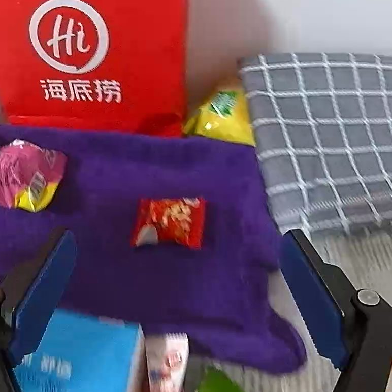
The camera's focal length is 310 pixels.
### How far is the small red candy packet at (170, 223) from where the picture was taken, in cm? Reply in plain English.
Relative to the camera, the small red candy packet at (170, 223) sits at a depth of 28 cm.

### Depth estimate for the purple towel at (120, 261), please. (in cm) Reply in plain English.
The purple towel at (120, 261) lies at roughly 27 cm from the camera.

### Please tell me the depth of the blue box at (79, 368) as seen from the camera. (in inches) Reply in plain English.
The camera is separated from the blue box at (79, 368) by 6 in.

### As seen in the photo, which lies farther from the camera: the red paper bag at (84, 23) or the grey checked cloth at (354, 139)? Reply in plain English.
Looking at the red paper bag at (84, 23) and the grey checked cloth at (354, 139), the one further back is the grey checked cloth.

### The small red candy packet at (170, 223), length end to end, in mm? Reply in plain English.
At its longest, the small red candy packet at (170, 223) measures roughly 64 mm.

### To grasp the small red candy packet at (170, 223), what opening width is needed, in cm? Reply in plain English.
To fit around the small red candy packet at (170, 223), the fingers should spread 4 cm.

